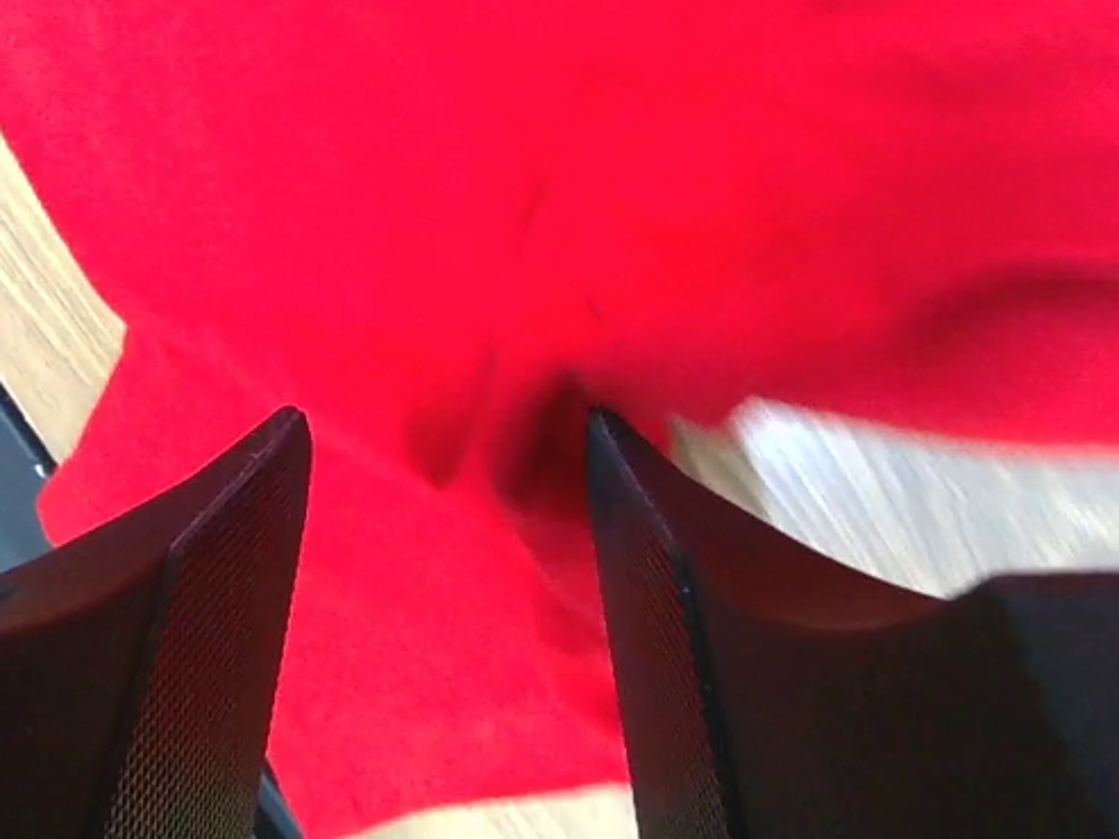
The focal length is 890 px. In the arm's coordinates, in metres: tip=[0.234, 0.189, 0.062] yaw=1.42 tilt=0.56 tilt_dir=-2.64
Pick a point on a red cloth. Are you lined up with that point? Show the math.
Red cloth: at (455, 100)
Where the gripper would land: (521, 322)
Offset right in the image ≈ -0.016 m
Offset up in the image ≈ 0.044 m
Image right, in the arm's axes = (cos(yaw), sin(yaw)) = (cos(1.42), sin(1.42)) = (0.150, 0.989)
Image up, in the arm's axes = (-sin(yaw), cos(yaw)) = (-0.989, 0.150)
Move = offset right × image right + offset up × image up = -0.016 × (0.150, 0.989) + 0.044 × (-0.989, 0.150) = (-0.046, -0.009) m
New position = tip + move = (0.234, 0.189) + (-0.046, -0.009) = (0.188, 0.180) m
Length of the move = √((-0.046)² + (-0.009)²) = 0.047 m
Lined up (within 0.02 m)? 0.047 ≥ 0.02, so no
